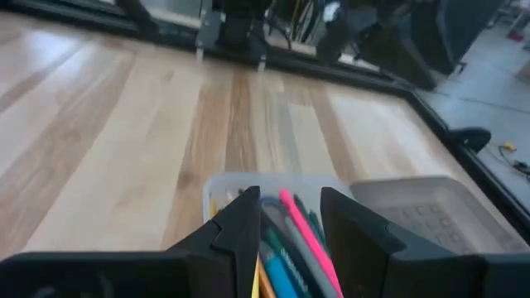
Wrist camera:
1. How far is the pens at (290, 240) from the end of the gripper fingers?
11.4 centimeters.
